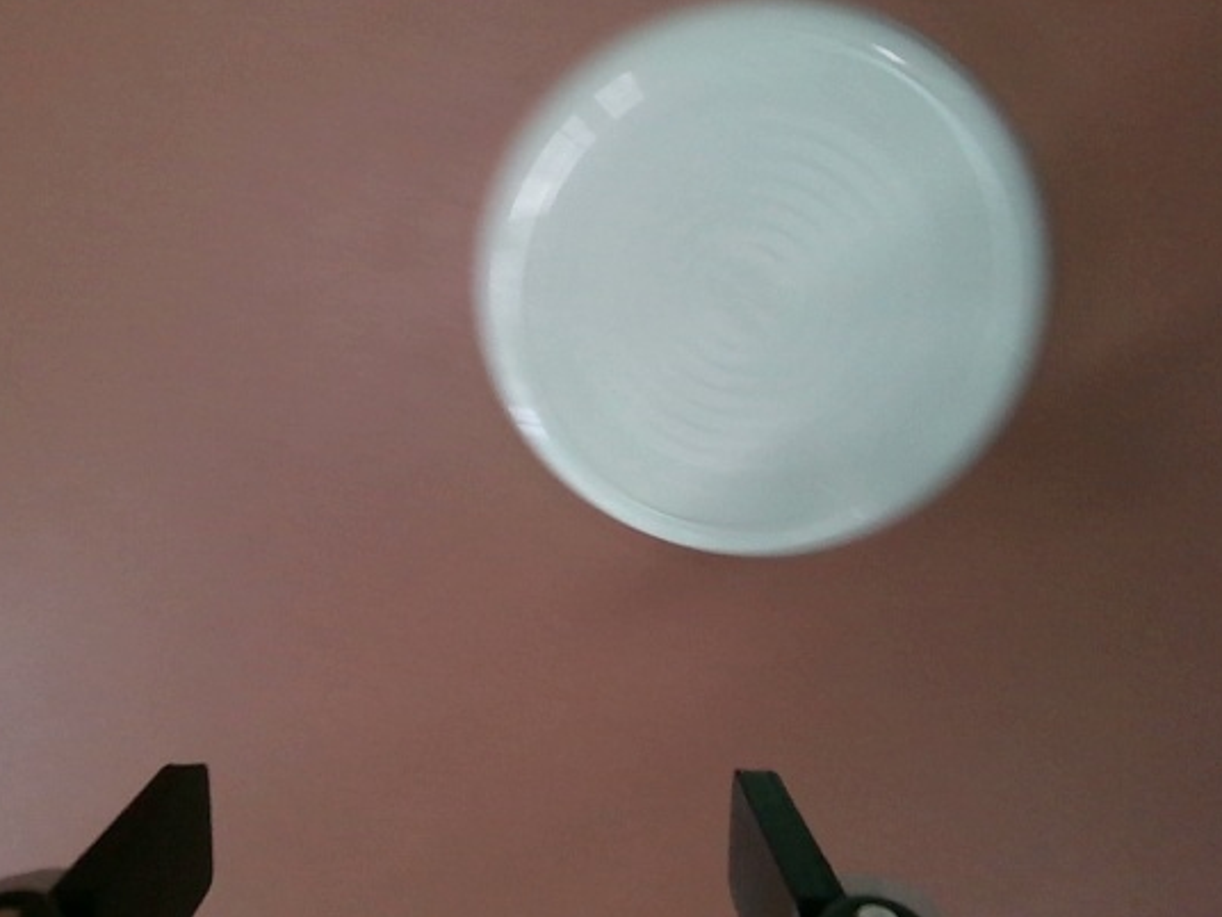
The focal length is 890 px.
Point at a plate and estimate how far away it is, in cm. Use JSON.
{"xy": [762, 256], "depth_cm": 28.2}
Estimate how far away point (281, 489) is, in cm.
34.9
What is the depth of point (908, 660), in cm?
31.2
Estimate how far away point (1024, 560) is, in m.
0.29
